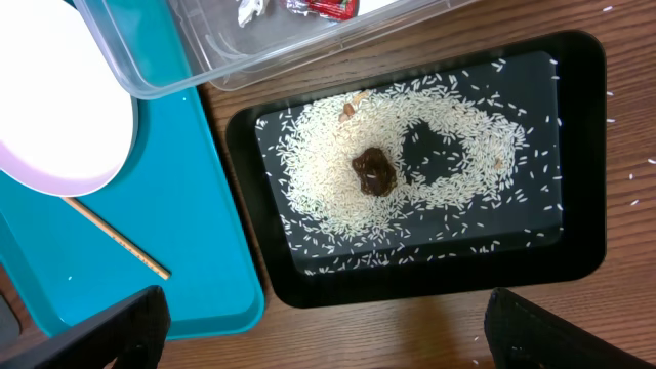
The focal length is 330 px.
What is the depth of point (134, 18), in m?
0.22
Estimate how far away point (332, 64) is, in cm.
27.3
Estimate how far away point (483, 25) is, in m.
0.25
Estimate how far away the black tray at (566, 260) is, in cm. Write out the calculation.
Physical size ≈ 28.8 cm
Edge pixels: (255, 229), (604, 146)
Size in the image = √((604 - 255)² + (229 - 146)²) = 359 px
Depth = focal length × physical size / size in the image = 330 × 28.8 / 359 = 26.5 cm
